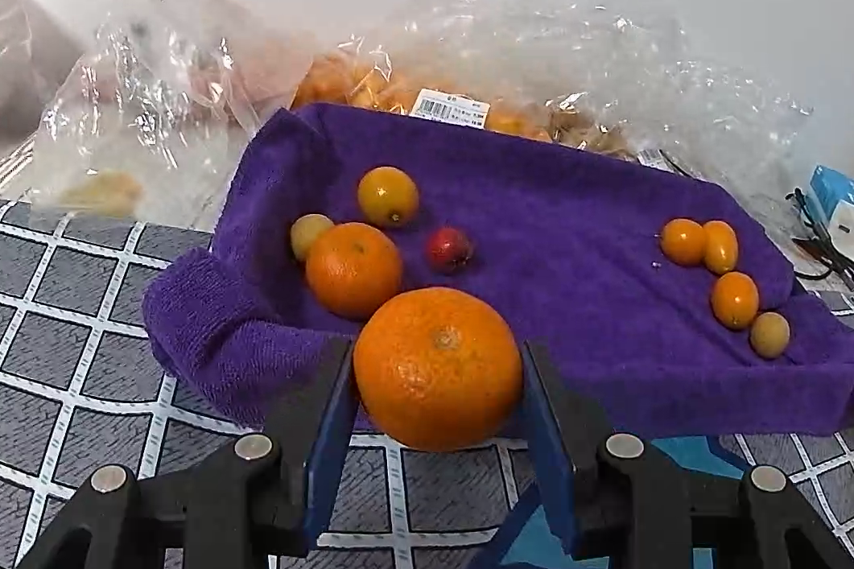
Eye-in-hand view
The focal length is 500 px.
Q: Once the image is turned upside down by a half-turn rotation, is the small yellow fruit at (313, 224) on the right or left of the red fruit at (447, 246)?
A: right
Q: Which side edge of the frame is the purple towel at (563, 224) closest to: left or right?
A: right
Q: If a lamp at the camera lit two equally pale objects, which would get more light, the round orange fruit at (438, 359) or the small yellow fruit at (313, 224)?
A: the round orange fruit
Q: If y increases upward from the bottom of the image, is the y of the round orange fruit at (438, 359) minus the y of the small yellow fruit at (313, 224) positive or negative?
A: negative
